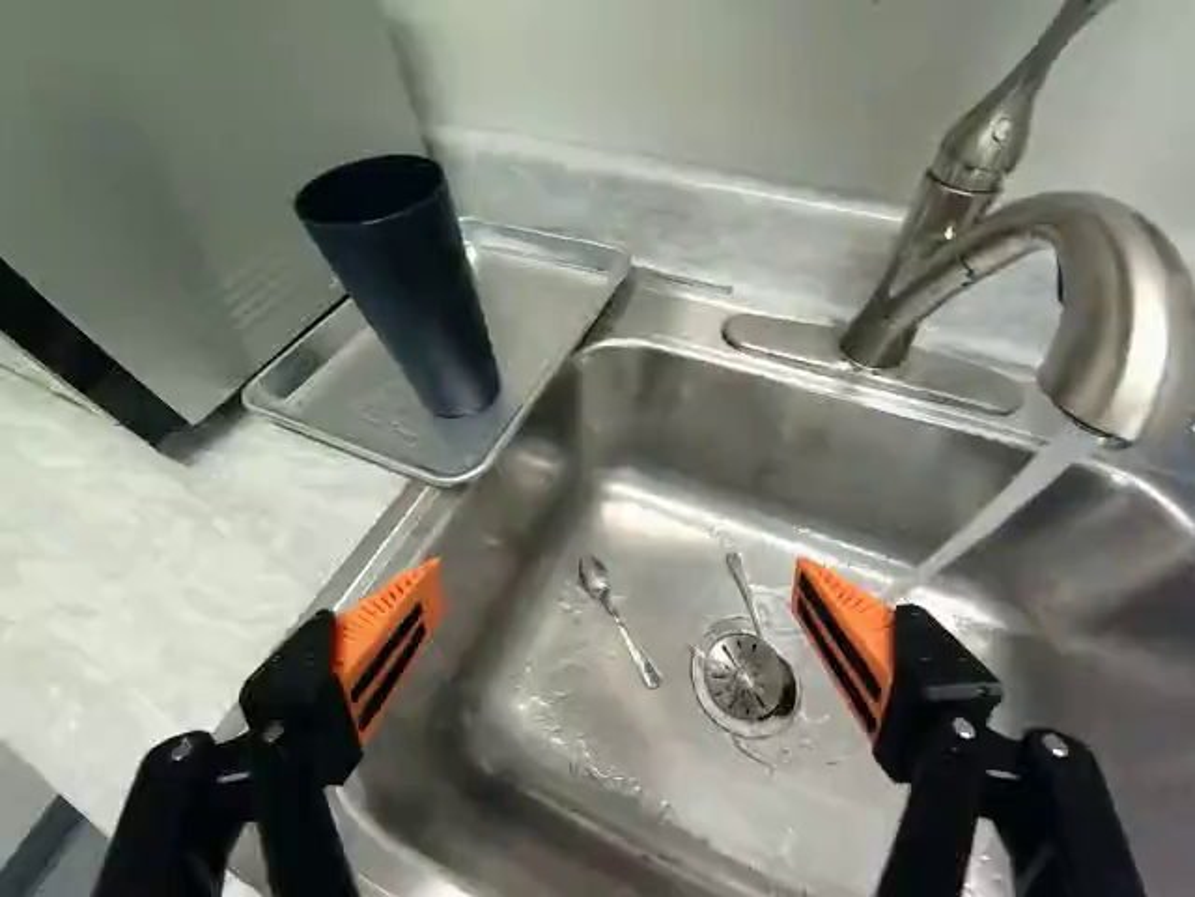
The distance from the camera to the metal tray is 39 centimetres.
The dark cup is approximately 8 centimetres in width.
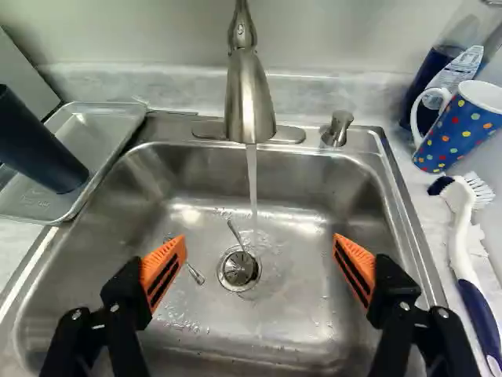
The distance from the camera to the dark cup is 30 centimetres.
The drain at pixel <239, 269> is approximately 11 centimetres in width.
